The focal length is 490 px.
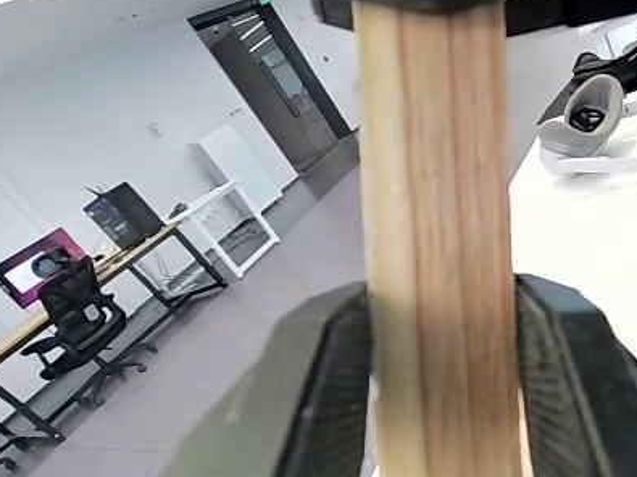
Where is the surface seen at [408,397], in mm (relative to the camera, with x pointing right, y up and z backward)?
(17, -31, -91)

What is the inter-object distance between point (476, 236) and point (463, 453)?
0.043m

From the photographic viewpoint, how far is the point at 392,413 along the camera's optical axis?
0.302 feet

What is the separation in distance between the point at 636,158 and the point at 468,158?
24.89 inches

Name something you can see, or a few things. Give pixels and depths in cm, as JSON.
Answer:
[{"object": "gripped wooden leg", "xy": [439, 263], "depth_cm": 8.8}]

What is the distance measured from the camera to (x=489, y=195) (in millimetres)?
85

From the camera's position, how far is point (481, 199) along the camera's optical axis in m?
0.086

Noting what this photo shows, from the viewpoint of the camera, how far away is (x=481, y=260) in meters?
0.086

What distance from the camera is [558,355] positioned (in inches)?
2.40

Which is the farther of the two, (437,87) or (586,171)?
(586,171)

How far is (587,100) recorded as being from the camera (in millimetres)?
695

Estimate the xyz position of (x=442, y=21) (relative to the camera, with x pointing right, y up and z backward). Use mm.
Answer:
(22, 38, -86)

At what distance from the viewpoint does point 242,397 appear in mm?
65

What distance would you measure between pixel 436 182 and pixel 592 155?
0.688m

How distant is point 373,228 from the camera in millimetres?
91

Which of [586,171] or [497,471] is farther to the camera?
[586,171]
